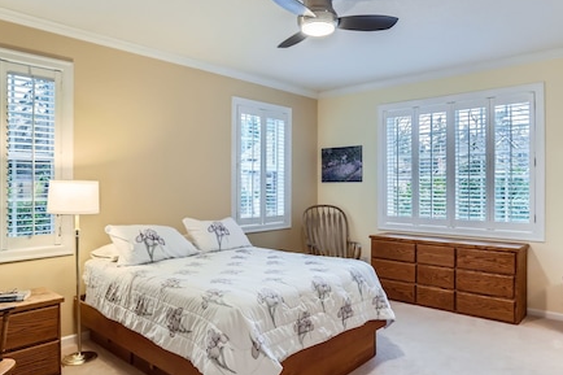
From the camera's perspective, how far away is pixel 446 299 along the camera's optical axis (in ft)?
13.4

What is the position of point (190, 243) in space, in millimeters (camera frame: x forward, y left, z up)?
(3793, 844, -521)

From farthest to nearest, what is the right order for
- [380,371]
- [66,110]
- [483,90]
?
1. [483,90]
2. [66,110]
3. [380,371]

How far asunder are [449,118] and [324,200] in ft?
6.67

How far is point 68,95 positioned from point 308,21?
6.97 ft

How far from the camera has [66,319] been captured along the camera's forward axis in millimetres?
3451

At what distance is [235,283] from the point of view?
2612 millimetres

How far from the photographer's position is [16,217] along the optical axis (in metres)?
3.18

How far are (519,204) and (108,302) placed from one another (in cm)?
389

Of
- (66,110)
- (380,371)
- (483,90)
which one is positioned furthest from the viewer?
(483,90)

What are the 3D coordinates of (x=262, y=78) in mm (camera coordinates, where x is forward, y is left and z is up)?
(4947, 220, 1334)

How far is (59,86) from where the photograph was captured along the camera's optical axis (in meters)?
3.39

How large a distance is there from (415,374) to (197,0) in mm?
3054

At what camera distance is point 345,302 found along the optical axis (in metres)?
2.72

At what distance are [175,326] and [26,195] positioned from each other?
1760 millimetres

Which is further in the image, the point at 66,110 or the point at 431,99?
the point at 431,99

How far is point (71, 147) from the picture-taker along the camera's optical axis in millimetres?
3454

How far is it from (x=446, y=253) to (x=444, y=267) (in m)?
0.16

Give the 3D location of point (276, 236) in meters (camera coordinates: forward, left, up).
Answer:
(5.18, 0.05, -0.64)

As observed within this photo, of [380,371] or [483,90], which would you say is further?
[483,90]

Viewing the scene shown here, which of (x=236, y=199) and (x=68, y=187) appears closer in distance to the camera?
(x=68, y=187)

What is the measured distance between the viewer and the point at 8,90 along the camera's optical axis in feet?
10.3

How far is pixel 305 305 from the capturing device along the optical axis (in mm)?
2487
